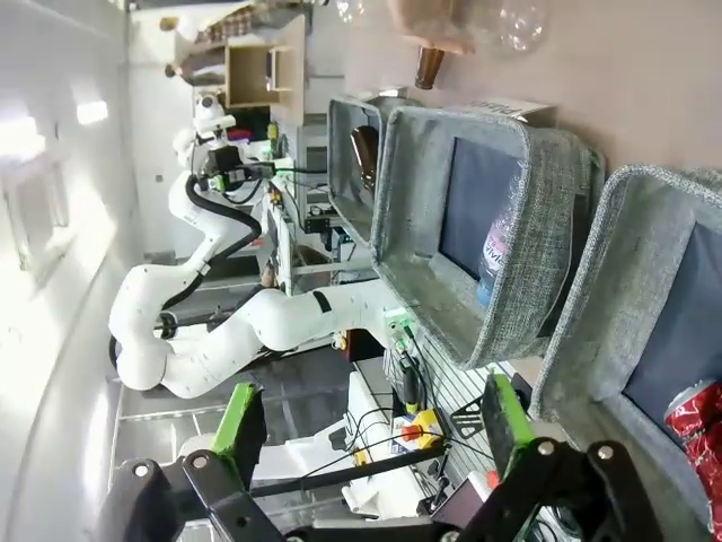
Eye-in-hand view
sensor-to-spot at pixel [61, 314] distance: 2.6 m
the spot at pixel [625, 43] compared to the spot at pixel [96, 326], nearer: the spot at pixel [625, 43]
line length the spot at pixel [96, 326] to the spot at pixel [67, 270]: 0.7 m
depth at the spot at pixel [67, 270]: 2.8 m
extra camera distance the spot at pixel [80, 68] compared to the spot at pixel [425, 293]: 2.3 m
